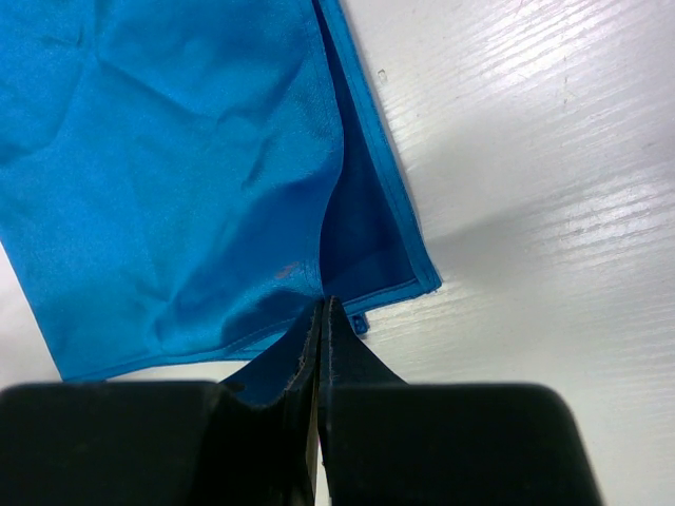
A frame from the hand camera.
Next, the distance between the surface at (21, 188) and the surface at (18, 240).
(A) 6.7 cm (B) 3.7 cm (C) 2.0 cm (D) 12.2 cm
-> B
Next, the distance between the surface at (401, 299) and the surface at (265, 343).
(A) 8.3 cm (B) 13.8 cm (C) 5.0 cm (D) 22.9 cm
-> A
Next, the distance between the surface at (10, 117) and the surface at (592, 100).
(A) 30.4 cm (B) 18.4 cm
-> A
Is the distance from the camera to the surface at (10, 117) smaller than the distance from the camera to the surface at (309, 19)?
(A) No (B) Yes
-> A
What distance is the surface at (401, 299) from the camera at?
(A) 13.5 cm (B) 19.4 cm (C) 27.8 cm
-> B
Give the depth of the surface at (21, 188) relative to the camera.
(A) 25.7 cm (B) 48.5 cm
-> A
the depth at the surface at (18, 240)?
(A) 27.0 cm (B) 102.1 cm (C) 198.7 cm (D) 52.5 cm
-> A
